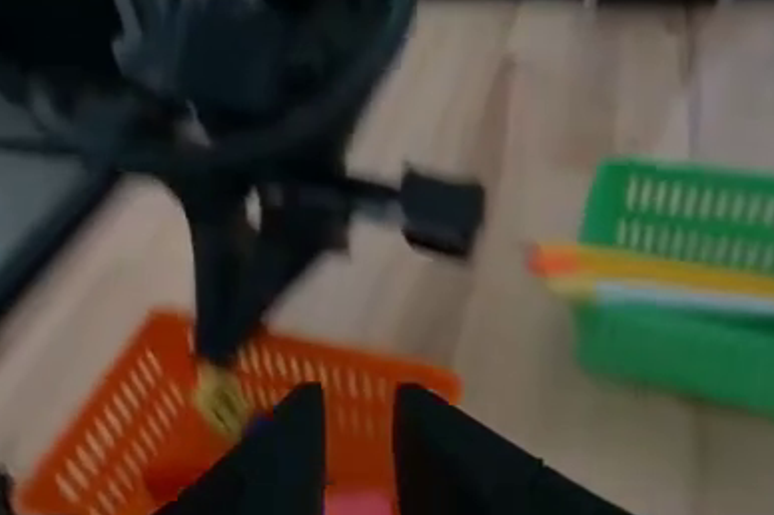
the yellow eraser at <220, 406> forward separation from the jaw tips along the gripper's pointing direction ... 17.6 cm
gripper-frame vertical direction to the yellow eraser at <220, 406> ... down
